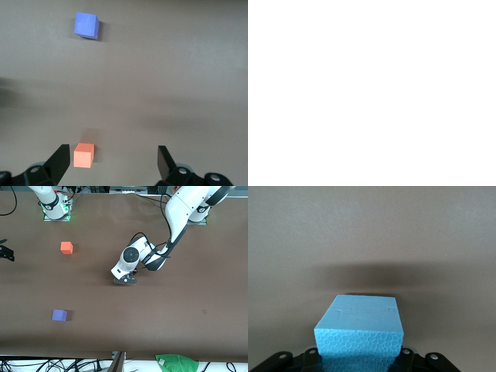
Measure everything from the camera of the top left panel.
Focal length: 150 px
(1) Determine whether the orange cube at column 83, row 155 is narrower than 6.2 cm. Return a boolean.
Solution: False
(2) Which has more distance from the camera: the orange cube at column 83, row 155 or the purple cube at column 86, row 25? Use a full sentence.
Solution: For the purple cube at column 86, row 25 versus the orange cube at column 83, row 155, the deeper object is the orange cube.
